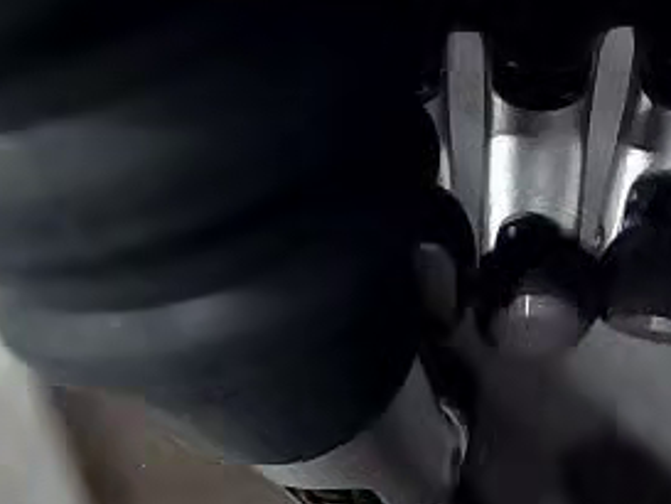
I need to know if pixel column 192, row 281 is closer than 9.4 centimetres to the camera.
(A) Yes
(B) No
A
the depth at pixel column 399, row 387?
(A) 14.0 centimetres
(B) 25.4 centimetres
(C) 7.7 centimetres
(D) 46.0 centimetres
C
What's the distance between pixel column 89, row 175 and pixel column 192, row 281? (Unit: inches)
0.4 inches
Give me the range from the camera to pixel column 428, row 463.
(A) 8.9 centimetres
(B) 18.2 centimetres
A
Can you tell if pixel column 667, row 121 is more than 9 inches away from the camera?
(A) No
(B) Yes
A
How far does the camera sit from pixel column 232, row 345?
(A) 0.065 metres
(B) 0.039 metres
A
